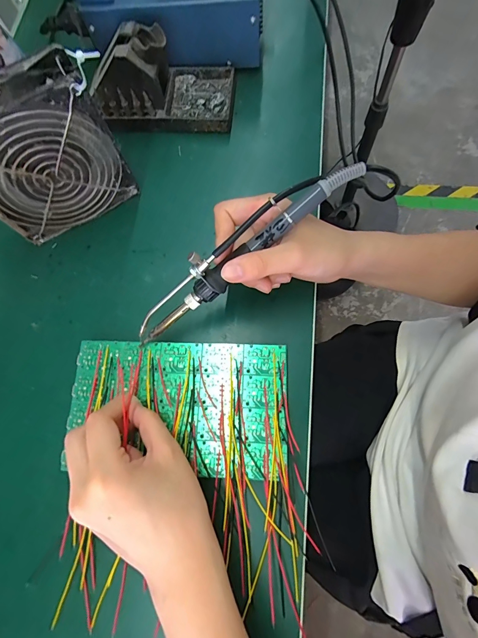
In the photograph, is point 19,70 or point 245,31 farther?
point 245,31

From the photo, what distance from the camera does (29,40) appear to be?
44.3cm

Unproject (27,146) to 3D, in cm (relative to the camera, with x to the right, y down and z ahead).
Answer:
(-15.8, -12.9, 24.0)

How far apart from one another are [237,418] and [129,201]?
0.788 ft

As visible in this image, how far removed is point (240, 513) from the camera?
23.8 cm

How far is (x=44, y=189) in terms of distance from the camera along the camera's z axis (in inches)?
10.78

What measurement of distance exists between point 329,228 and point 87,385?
0.235 metres

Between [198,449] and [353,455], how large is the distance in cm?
21.1

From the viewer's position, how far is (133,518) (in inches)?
7.28

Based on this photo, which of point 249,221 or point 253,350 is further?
point 253,350

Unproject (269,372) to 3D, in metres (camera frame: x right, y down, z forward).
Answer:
(0.025, 0.043, 0.260)

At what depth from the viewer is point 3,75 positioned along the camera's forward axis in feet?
0.729

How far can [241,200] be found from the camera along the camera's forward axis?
0.795ft

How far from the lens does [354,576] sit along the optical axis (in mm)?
342

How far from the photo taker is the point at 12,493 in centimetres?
26.3

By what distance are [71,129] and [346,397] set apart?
0.375 metres

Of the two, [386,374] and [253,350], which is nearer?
[253,350]

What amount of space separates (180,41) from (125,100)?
0.088 meters

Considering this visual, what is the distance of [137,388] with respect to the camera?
262mm

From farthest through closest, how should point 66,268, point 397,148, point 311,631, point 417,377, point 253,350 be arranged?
point 397,148 → point 311,631 → point 417,377 → point 66,268 → point 253,350

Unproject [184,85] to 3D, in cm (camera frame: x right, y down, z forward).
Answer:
(-6.2, -26.5, 36.4)

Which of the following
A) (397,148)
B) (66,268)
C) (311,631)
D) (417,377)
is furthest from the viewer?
(397,148)

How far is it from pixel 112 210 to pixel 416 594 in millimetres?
480
